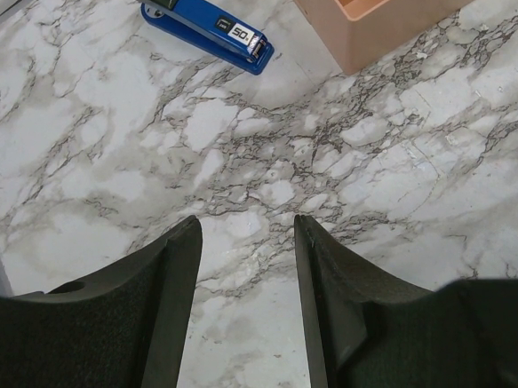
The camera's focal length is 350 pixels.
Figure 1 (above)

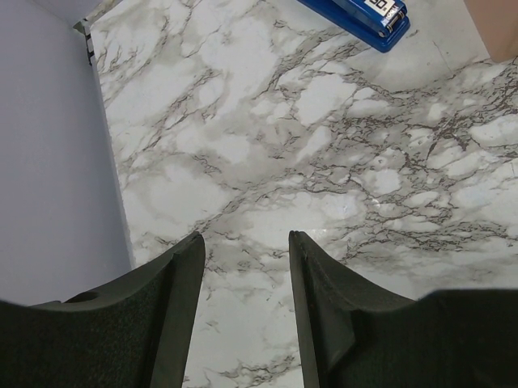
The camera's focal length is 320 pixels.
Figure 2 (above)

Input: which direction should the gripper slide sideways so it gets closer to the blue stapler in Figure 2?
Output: Right
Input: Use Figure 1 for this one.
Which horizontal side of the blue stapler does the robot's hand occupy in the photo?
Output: Right
